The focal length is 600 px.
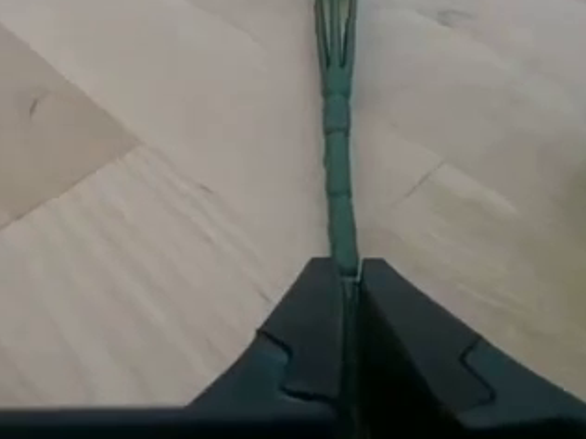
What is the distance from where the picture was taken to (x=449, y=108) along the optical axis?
15.0cm

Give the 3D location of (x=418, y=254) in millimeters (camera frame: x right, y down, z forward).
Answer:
(25, 7, 122)

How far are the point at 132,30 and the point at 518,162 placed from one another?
107 mm

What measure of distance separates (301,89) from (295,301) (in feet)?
0.259

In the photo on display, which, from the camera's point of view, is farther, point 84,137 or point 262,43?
point 262,43

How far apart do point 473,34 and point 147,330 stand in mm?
125

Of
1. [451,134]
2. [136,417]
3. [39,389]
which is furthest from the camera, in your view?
[451,134]

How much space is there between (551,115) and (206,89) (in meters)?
0.088

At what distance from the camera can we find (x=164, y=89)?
5.84 inches

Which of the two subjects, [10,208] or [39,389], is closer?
[39,389]

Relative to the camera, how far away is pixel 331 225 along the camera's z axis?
4.87 inches

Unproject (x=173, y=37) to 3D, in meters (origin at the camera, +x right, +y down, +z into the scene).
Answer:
(-0.033, -0.050, 0.162)

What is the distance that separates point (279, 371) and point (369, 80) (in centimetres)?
10.6

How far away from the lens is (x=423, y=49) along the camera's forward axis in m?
0.165

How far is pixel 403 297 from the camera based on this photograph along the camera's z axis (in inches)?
3.47

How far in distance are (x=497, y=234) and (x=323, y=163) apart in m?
0.041

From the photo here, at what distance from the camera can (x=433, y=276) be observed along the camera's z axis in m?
0.119

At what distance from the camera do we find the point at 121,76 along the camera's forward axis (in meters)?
0.150

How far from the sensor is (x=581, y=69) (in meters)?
0.163

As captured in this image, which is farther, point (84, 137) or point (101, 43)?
point (101, 43)

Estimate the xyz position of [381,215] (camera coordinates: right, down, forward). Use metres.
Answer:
(0.019, -0.001, 0.127)

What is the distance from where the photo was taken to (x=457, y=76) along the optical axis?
0.518 ft

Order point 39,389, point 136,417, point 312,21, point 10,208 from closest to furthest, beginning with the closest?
point 136,417 < point 39,389 < point 10,208 < point 312,21
